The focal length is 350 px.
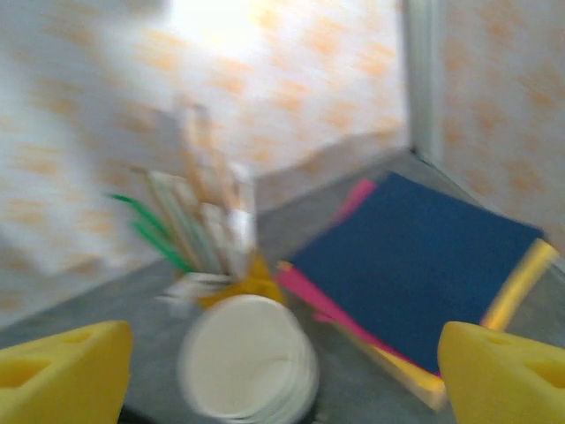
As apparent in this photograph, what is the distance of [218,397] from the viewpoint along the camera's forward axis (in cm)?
23.1

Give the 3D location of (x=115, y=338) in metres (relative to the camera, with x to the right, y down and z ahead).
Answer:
(-0.043, 0.032, 0.086)

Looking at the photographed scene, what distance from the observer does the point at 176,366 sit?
1.429ft

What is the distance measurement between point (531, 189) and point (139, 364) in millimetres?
561

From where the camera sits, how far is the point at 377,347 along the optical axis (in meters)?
0.32

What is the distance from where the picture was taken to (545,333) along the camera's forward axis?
34.6 cm

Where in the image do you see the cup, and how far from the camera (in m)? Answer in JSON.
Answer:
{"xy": [250, 363], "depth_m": 0.240}

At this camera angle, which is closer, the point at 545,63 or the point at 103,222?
the point at 545,63

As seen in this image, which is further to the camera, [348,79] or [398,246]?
[348,79]

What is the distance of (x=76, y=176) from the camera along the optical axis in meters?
0.49

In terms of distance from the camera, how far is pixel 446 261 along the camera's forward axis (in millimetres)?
357

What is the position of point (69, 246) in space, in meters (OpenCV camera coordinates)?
(-0.352, 0.061, 0.556)

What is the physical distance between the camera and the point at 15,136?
44.1cm

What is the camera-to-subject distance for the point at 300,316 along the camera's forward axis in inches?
17.15

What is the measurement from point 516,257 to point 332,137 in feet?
1.10

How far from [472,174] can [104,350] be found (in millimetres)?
586

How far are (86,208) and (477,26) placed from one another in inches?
23.32
